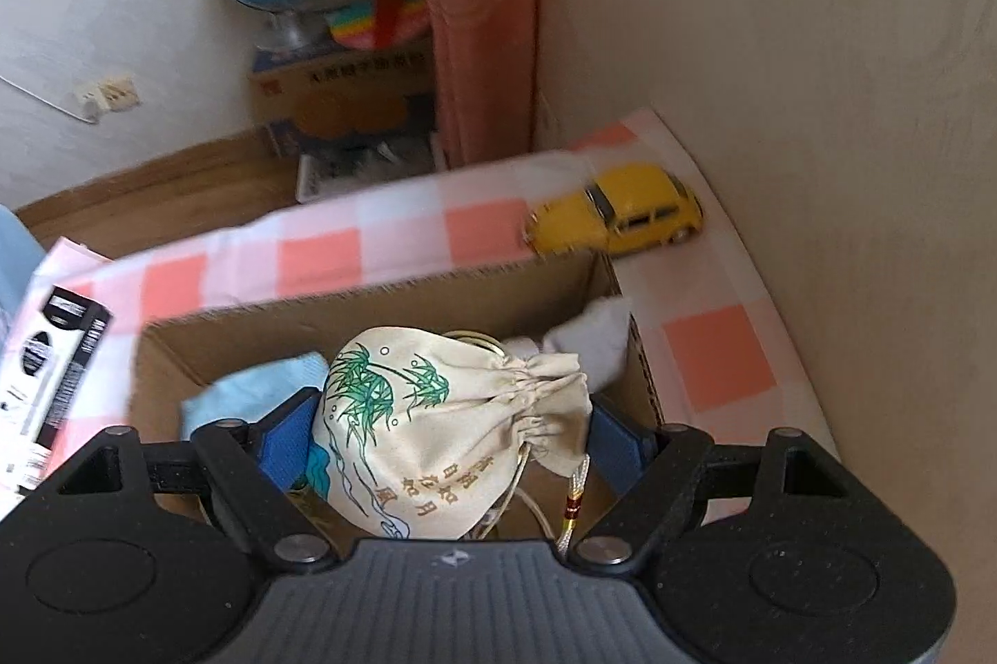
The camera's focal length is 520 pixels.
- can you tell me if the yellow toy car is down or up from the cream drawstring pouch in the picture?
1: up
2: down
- 1
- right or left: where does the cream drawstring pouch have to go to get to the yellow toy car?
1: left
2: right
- 2
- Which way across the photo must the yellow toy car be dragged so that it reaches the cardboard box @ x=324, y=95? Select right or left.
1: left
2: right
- 1
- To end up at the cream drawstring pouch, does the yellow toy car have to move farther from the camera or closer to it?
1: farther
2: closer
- 2
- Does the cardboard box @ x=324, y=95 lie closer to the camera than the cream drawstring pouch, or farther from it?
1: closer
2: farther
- 2
